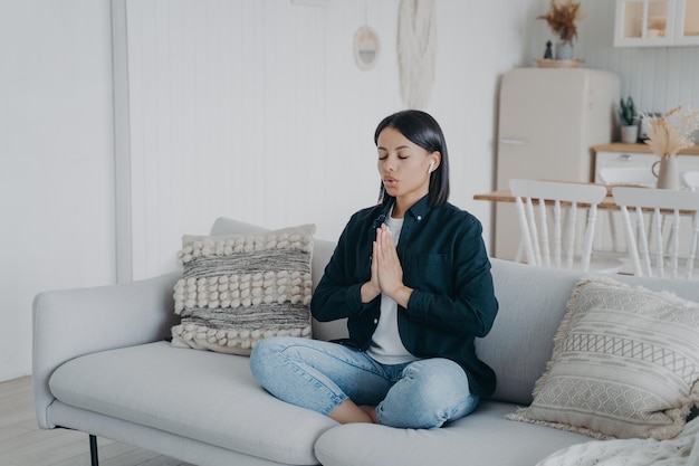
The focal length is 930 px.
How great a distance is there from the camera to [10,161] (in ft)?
12.2

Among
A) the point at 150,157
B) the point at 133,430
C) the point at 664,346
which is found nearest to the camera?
the point at 664,346

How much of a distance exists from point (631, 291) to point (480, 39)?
175 inches

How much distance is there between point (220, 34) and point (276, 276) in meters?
1.95

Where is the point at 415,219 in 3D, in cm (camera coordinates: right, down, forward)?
(18, -4, 246)

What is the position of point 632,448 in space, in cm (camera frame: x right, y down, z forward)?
(58, 44, 189)

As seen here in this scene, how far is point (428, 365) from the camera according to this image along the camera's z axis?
2.21 metres

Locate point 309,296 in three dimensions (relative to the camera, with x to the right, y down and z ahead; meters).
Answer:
(-0.12, 0.19, 2.79)

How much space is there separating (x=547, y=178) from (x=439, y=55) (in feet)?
3.96

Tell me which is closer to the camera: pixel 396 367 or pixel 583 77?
pixel 396 367

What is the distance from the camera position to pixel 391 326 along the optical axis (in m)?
2.44

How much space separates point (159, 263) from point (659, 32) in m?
3.85

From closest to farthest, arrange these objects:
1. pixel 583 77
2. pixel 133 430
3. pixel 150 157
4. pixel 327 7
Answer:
pixel 133 430
pixel 150 157
pixel 327 7
pixel 583 77

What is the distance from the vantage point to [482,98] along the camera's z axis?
6.49 meters

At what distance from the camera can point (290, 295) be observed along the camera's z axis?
110 inches

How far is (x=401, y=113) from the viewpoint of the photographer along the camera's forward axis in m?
2.47

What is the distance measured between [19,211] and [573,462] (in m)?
2.71

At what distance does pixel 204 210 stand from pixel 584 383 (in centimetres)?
267

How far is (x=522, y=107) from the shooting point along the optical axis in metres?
6.50

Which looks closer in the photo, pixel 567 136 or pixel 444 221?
pixel 444 221

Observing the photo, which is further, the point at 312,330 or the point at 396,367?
the point at 312,330

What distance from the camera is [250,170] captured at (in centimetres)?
464

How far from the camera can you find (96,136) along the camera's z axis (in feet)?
13.2
